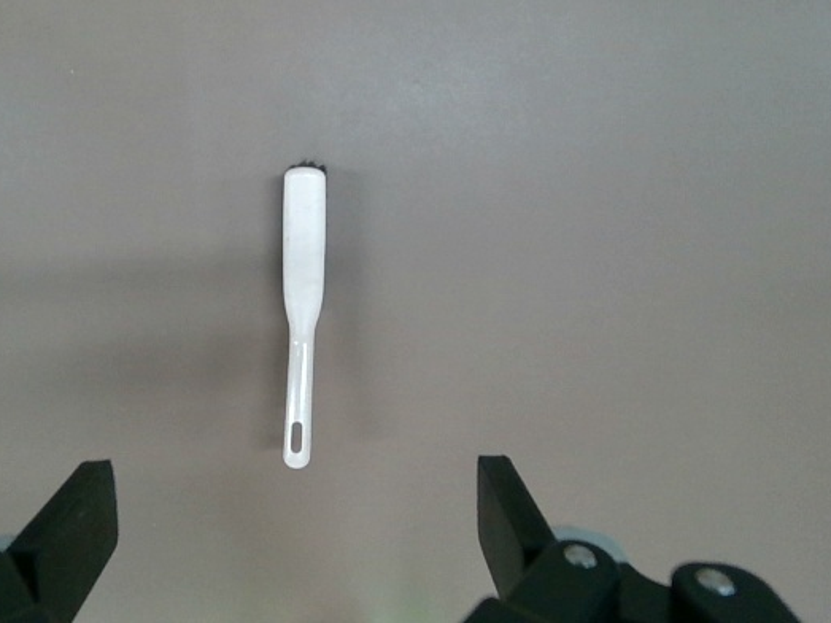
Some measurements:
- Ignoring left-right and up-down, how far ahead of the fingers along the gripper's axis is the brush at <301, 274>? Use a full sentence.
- Depth-wise, along the approach, the brush at <301, 274> lies in front of the fingers by 0.428 meters.
